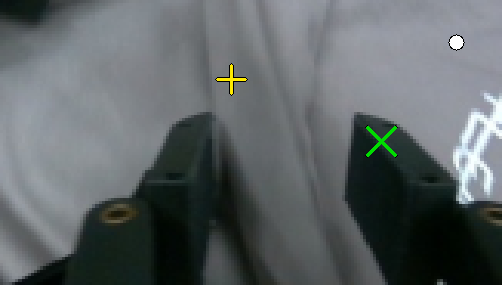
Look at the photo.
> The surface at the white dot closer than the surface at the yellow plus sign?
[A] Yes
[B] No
[B]
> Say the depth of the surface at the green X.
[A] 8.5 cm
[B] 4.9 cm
[A]
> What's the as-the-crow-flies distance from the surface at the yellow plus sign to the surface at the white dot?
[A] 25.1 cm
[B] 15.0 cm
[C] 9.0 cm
[C]
